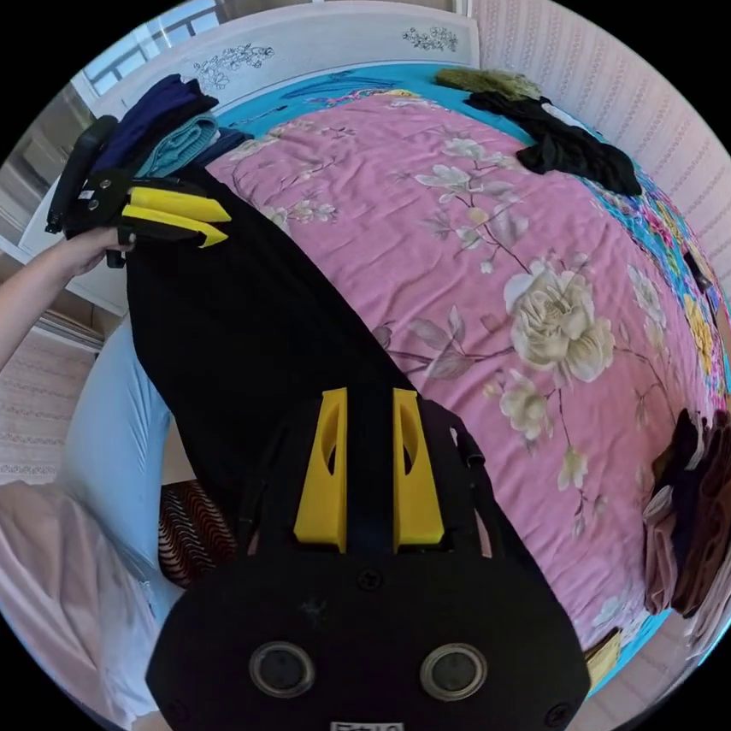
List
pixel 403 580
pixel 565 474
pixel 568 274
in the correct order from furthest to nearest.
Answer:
pixel 568 274 > pixel 565 474 > pixel 403 580

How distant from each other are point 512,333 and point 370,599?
0.275 metres

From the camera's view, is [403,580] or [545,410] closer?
[403,580]

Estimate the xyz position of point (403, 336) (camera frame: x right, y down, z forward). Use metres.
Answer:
(0.039, -0.030, 0.242)

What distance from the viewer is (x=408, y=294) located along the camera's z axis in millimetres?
257

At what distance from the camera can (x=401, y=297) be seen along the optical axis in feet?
0.838

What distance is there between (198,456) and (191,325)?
0.156 metres

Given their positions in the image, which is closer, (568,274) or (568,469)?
(568,469)

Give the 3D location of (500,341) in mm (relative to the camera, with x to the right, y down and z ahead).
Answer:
(145, -28, 235)

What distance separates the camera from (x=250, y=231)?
27.5 centimetres

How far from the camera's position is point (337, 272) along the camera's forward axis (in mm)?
267

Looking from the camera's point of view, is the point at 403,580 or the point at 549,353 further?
the point at 549,353

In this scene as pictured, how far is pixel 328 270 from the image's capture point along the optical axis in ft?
0.878

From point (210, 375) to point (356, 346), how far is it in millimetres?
163

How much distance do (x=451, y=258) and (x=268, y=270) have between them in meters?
0.218

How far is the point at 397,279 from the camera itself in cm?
26.3

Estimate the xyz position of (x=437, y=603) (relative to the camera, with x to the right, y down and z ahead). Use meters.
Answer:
(0.015, 0.049, 0.033)

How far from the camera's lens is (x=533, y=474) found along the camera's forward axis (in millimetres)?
187

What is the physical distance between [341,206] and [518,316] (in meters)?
0.272

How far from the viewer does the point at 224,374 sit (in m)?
0.231

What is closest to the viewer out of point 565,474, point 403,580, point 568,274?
point 403,580

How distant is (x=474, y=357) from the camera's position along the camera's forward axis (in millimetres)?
230

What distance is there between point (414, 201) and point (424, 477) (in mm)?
356
